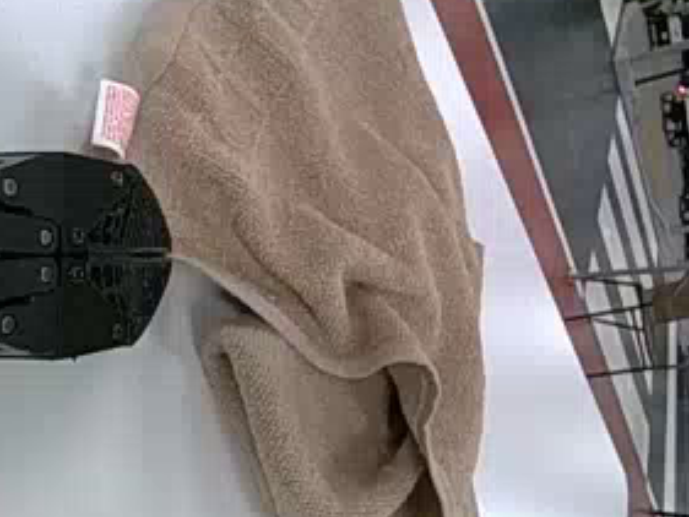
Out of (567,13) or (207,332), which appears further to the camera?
(567,13)

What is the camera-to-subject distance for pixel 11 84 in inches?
6.95

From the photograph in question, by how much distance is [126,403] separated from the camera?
0.195 metres

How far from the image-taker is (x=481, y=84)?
2696 mm

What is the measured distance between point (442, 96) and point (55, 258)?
357mm

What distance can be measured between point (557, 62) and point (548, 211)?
1397 mm

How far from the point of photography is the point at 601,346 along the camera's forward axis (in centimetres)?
397.9

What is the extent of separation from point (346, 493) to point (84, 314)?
5.18 inches

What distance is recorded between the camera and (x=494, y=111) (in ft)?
9.113

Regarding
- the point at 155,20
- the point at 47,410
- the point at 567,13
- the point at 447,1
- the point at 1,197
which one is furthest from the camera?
the point at 567,13

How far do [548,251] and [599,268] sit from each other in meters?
1.263

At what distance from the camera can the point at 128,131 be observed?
0.667 feet

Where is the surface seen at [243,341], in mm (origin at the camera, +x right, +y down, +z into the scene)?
(-40, 33, 214)

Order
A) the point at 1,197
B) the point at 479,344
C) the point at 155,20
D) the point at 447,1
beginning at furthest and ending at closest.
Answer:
the point at 447,1, the point at 479,344, the point at 155,20, the point at 1,197

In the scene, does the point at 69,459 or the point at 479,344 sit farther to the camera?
the point at 479,344

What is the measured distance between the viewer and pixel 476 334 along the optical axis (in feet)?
1.055

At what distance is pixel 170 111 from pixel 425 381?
169mm

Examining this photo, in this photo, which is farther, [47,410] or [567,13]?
[567,13]

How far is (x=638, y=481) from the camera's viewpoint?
4453mm

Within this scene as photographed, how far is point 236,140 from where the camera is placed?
0.239 meters

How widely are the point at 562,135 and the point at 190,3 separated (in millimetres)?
4004

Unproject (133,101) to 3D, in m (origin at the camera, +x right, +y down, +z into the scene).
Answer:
(-0.081, -0.061, 0.205)

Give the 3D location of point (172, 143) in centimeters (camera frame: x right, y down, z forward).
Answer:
(-7.0, -4.7, 21.7)
